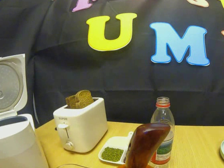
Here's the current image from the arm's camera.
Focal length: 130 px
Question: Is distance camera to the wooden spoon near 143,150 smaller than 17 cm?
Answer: Yes.

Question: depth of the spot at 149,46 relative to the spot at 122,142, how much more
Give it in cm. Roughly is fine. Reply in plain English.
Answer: How much farther the spot at 149,46 is than the spot at 122,142 from the camera: 29 cm.

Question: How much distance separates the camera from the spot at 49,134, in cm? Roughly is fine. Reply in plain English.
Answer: Along the camera's viewing axis, the spot at 49,134 is 56 cm out.

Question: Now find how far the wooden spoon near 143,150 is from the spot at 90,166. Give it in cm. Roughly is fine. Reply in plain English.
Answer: The distance from the spot at 90,166 to the wooden spoon near 143,150 is 33 cm.

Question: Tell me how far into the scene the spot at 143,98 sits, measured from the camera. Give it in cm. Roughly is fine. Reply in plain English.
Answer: The range from the camera to the spot at 143,98 is 74 cm.

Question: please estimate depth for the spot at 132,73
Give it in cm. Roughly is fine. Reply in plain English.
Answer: The distance from the camera to the spot at 132,73 is 76 cm.

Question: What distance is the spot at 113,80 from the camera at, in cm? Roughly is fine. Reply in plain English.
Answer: The spot at 113,80 is at a depth of 79 cm.

